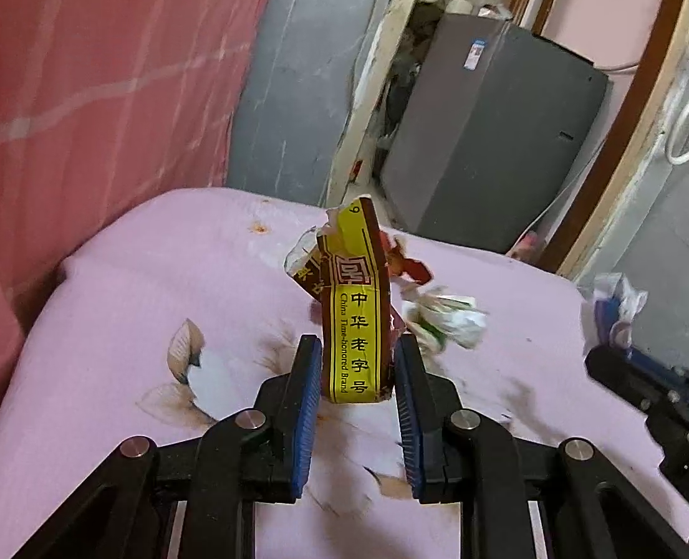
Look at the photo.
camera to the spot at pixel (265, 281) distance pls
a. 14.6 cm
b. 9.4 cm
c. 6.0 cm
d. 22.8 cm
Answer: d
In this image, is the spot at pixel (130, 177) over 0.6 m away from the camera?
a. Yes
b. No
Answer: b
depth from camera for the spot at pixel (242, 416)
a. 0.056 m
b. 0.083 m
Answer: b
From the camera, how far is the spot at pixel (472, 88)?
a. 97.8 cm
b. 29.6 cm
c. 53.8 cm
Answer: a
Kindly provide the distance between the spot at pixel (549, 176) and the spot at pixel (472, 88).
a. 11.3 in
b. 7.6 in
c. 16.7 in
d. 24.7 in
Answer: c
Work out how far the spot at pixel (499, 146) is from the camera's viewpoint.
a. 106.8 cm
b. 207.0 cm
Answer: a
